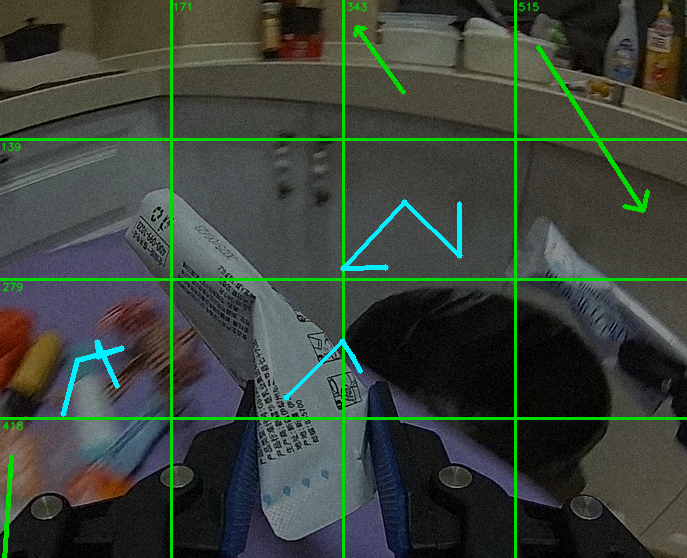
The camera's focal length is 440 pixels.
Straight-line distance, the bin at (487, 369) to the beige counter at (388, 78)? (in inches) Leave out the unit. 15.6
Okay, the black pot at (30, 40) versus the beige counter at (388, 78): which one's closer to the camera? beige counter
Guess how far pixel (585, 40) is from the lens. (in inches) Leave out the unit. 31.7
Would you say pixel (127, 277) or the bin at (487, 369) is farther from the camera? bin at (487, 369)
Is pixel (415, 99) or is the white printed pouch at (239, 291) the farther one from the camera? pixel (415, 99)
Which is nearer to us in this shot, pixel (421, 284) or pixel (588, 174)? pixel (588, 174)
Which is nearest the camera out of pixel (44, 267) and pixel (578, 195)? pixel (44, 267)
